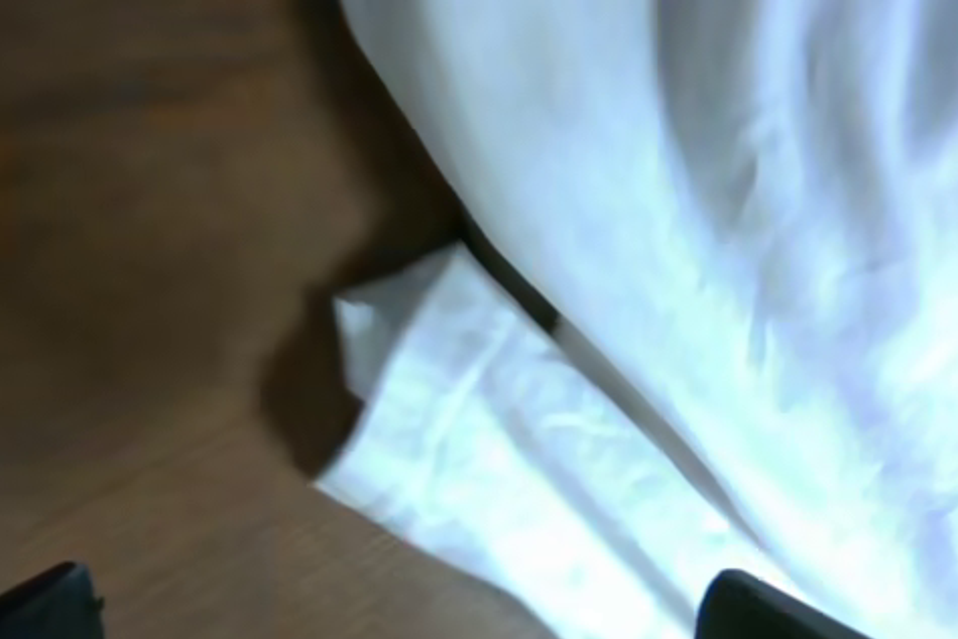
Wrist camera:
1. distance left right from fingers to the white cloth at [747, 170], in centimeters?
right 8.4
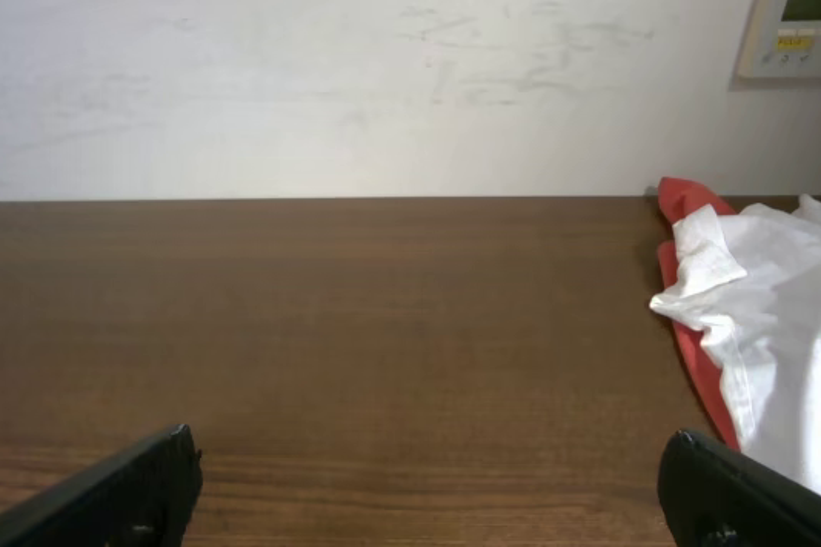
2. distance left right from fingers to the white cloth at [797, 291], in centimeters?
right 25.7
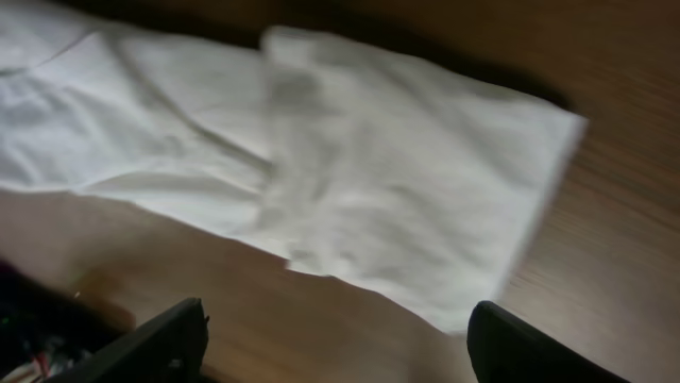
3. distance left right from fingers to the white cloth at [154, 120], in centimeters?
left 14.8
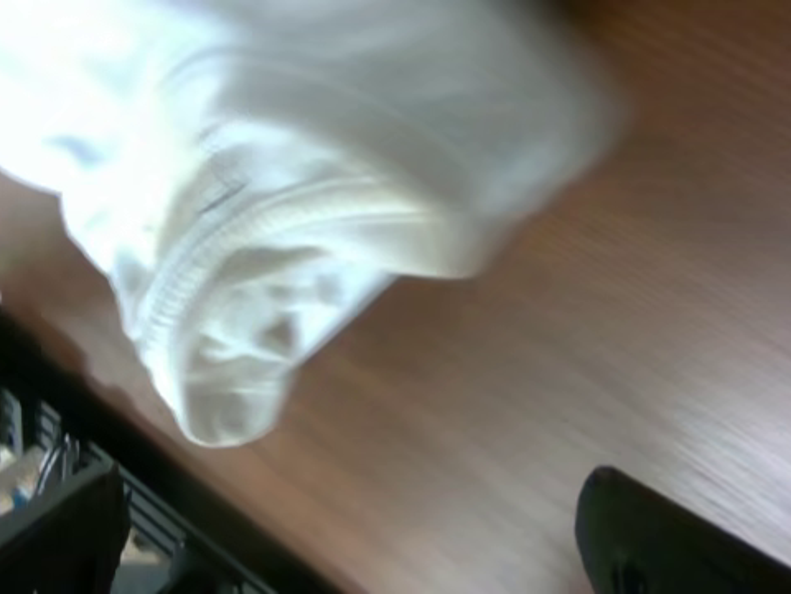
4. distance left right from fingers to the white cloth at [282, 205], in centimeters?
left 1.9
